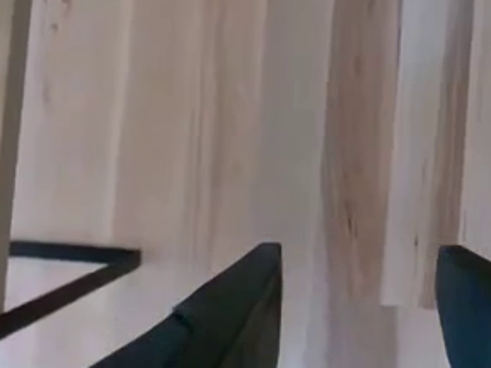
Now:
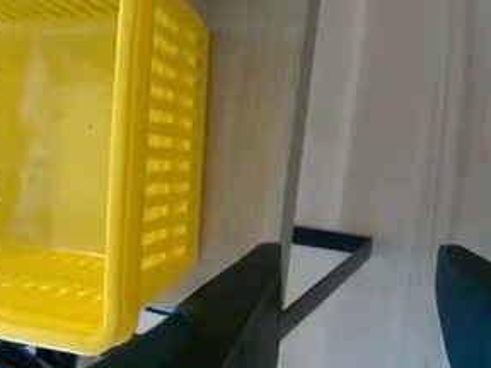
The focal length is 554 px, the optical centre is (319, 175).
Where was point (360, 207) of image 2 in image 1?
[131, 223]
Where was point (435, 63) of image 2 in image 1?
[190, 90]
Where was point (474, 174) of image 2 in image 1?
[228, 186]
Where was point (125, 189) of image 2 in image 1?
out of view
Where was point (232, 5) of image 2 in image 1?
out of view
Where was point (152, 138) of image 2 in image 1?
out of view
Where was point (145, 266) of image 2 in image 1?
out of view
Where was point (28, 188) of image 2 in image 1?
out of view
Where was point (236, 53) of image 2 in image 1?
out of view
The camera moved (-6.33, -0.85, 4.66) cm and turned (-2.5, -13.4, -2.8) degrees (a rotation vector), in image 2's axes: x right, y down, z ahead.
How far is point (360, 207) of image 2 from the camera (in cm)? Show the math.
Match in image 1: (131, 223)
Lens distortion: small
Corrected for the turn = (131, 223) rotated by (2.5, 13.4, 2.8) degrees = (266, 191)
Shift in x = 266 − 360 = -94 px
Pixels from centre = 266 − 319 = -53 px
Depth = (focal length × move right − pixels from centre × move ahead) ÷ shift = (554 × (-6.33) − (-53) × 4.66) ÷ (-94) = (-3506.82 − (-246.98)) ÷ (-94) = -3259.84 ÷ (-94) = 34.7 cm
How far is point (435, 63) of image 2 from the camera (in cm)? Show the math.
Match in image 1: (190, 90)
Lens distortion: small
Corrected for the turn = (190, 90) rotated by (2.5, 13.4, 2.8) degrees = (326, 64)
Shift in x = 326 − 435 = -109 px
Pixels from centre = 326 − 319 = 7 px
Depth = (focal length × move right − pixels from centre × move ahead) ÷ shift = (554 × (-6.33) − 7 × 4.66) ÷ (-109) = (-3506.82 − 32.62) ÷ (-109) = -3539.44 ÷ (-109) = 32.5 cm
